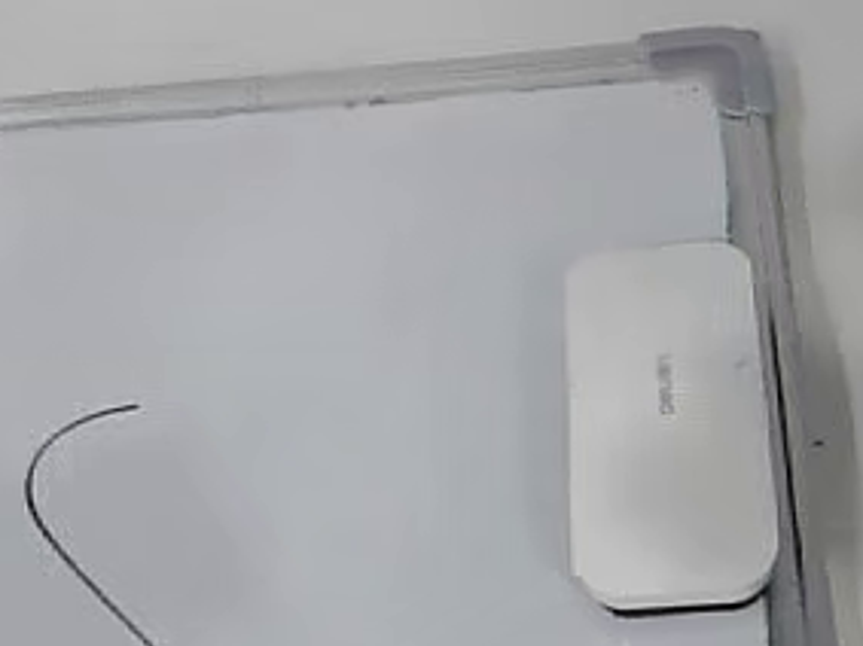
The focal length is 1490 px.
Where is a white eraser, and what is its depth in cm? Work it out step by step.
Location: (675, 528)
Endpoints: (570, 431), (769, 425)
Apparent size = sqrt((769 - 570)^2 + (431 - 425)^2) = 199 px
True size ≈ 6.1 cm
Distance = focal length * true size / apparent size = 1490 * 6.1 / 199 = 45.7 cm
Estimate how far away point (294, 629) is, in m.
0.464
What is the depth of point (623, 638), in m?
0.452
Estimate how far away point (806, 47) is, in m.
0.578
